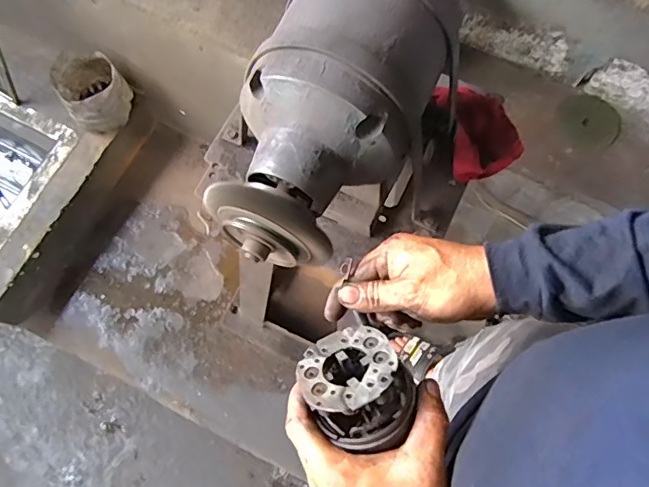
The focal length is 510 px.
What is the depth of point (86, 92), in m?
1.25
